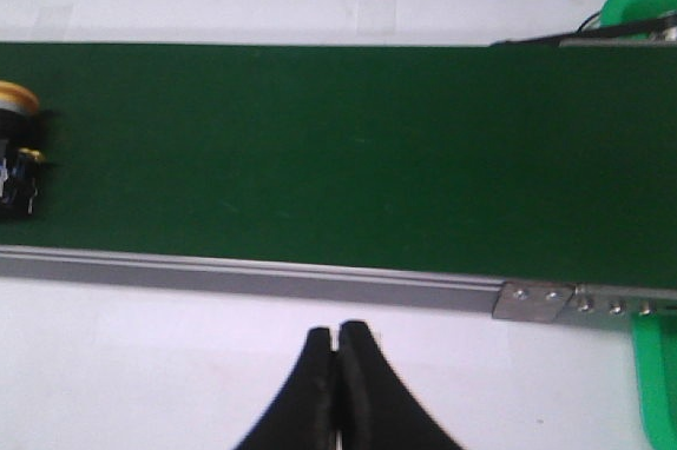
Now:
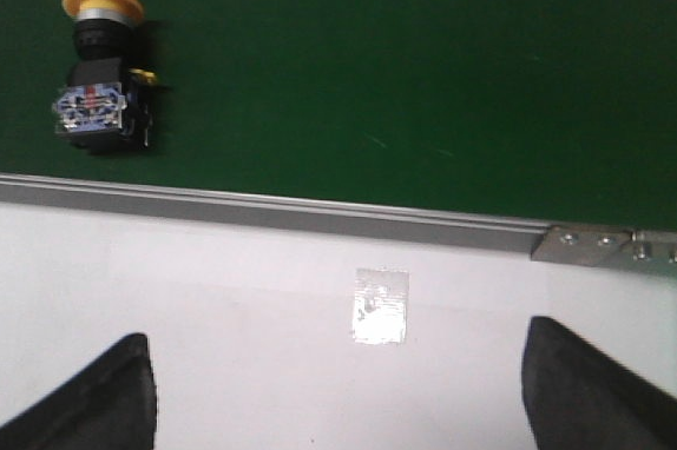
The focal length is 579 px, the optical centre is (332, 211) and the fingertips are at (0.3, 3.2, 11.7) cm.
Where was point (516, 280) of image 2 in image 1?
[481, 338]
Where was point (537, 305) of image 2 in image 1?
[502, 360]
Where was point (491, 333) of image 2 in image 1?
[465, 388]
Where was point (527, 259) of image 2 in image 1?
[490, 318]
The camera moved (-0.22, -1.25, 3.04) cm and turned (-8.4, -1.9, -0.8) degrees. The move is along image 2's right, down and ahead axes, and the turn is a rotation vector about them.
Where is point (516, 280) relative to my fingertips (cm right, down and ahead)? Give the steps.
Match in image 1: (481, 338)
Lens distortion: small
With the camera's turn undone = (481, 338) rotated by (8.4, 1.9, 0.8) degrees = (497, 254)
Shift in y = 254 - 280 = -26 px
Pixels from centre = 254 - 211 = 43 px
Depth = (focal length · move down - pixels from centre · move ahead) / shift = (579 · (-1.25) - 43 · 3.04) / (-26) = (-723.75 - 130.72) / (-26) = -854.47 / (-26) = 32.9 cm
Right of the camera = (x - centre x) · depth / focal length = (516 - 332) · 32.9 / 579 = 10.5 cm
Down from the camera = (y - centre y) · depth / focal length = (280 - 211) · 32.9 / 579 = 3.9 cm
From the fingertips = (right, down, depth) - fingertips = (10.5, 3.9, 32.9) - (0.3, 3.2, 11.7) = (10.2, 0.7, 21.2) cm
Between the fingers? no
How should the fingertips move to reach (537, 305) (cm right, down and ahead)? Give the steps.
Match in image 1: (502, 360)
Lens distortion: small
With the camera's turn undone = (502, 360) rotated by (8.4, 1.9, 0.8) degrees = (517, 276)
Shift in y = 276 - 305 = -29 px
Pixels from centre = 276 - 211 = 65 px
Depth = (focal length · move down - pixels from centre · move ahead) / shift = (579 · (-1.25) - 65 · 3.04) / (-29) = (-723.75 - 197.6) / (-29) = -921.35 / (-29) = 31.8 cm
Right of the camera = (x - centre x) · depth / focal length = (537 - 332) · 31.8 / 579 = 11.3 cm
Down from the camera = (y - centre y) · depth / focal length = (305 - 211) · 31.8 / 579 = 5.2 cm
From the fingertips = (right, down, depth) - fingertips = (11.3, 5.2, 31.8) - (0.3, 3.2, 11.7) = (11.0, 2.0, 20.1) cm
Between the fingers? no
